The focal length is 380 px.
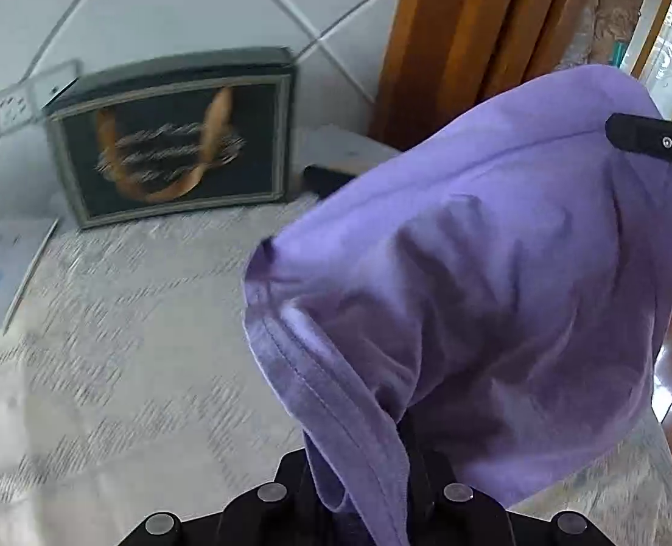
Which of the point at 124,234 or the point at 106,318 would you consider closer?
the point at 106,318

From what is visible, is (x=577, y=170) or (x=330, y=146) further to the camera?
(x=330, y=146)

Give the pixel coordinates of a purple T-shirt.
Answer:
(481, 276)

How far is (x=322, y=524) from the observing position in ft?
0.23

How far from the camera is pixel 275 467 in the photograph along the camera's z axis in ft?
0.93

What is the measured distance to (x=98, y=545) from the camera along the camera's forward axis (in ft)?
0.67

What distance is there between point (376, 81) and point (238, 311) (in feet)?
2.19

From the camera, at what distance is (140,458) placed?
26.8cm

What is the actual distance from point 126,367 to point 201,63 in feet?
1.10

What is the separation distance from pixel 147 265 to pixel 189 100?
0.20m

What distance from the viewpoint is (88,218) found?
0.40 metres

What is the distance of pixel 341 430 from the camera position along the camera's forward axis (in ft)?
0.27

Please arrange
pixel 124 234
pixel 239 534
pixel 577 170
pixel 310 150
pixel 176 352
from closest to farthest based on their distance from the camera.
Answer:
1. pixel 239 534
2. pixel 577 170
3. pixel 176 352
4. pixel 124 234
5. pixel 310 150

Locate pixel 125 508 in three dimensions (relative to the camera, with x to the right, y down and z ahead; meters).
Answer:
(-0.186, 0.191, 0.235)

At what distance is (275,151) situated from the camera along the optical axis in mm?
438

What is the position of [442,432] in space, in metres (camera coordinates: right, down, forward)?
(0.041, 0.061, 0.131)

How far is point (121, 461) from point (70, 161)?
32.0 centimetres

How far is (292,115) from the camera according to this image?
41.2 centimetres
